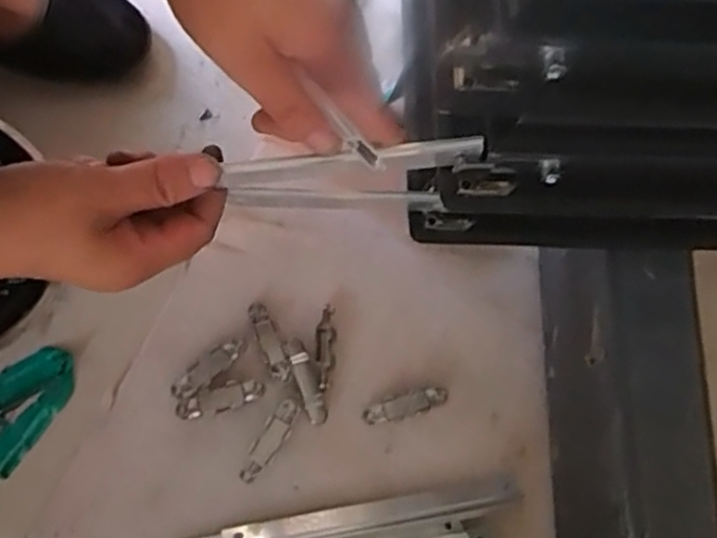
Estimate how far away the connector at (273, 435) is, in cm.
46.9
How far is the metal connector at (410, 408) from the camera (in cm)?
48.4
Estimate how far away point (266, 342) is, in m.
0.488
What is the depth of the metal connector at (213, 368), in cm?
48.2
